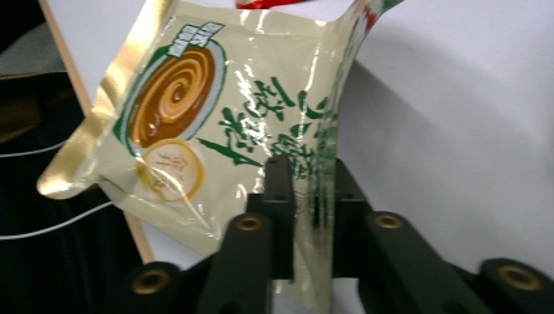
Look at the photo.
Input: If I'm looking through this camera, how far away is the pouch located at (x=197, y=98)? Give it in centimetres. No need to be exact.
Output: 13 centimetres
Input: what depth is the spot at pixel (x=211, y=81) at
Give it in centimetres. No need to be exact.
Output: 14 centimetres
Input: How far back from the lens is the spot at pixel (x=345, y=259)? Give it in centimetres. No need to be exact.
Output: 7 centimetres
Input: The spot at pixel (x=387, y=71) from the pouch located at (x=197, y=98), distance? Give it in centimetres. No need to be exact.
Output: 9 centimetres
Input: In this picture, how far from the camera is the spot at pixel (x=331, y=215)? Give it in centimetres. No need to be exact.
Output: 7 centimetres
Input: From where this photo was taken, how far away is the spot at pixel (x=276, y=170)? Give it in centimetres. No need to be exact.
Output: 9 centimetres
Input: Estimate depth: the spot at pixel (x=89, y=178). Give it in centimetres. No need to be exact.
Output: 13 centimetres
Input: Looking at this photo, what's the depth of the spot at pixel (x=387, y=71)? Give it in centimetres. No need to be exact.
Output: 14 centimetres
